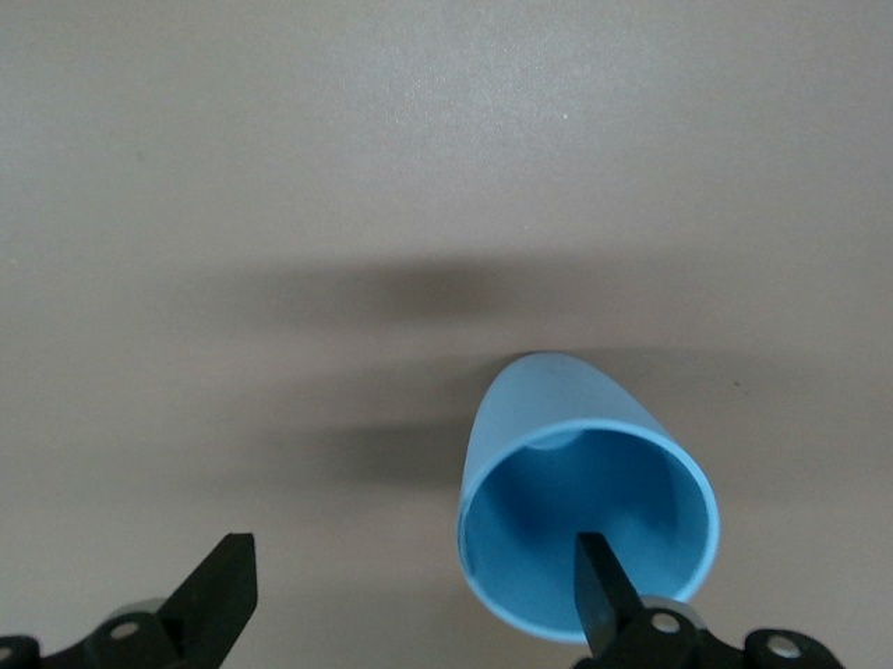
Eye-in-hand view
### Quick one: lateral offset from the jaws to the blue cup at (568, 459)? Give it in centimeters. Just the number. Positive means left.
-6.7

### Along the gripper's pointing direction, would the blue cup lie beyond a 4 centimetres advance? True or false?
True.

